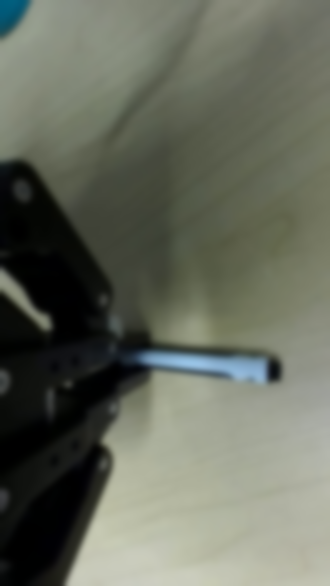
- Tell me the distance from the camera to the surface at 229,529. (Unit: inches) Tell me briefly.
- Roughly 6.3 inches.
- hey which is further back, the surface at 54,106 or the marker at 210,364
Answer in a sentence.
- I think the surface at 54,106.
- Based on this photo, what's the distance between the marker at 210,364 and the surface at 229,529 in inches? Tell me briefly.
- Around 3.2 inches, point to point.
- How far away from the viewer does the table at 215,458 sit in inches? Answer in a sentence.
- It's 6.2 inches away.
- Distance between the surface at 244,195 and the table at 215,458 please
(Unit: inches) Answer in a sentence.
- I'd say 4.8 inches.
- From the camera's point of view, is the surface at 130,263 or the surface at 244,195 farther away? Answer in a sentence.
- The surface at 130,263 is further.
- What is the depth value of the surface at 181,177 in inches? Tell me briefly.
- Roughly 6.1 inches from the viewpoint.
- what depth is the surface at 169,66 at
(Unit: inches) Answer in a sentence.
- I'd estimate 6.0 inches.
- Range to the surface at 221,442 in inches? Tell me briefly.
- Somewhere near 6.2 inches.
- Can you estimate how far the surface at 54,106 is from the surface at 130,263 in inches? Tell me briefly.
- Close to 3.8 inches.
